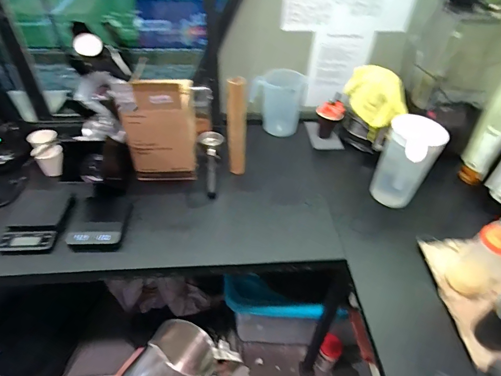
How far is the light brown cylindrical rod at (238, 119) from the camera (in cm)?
95.4
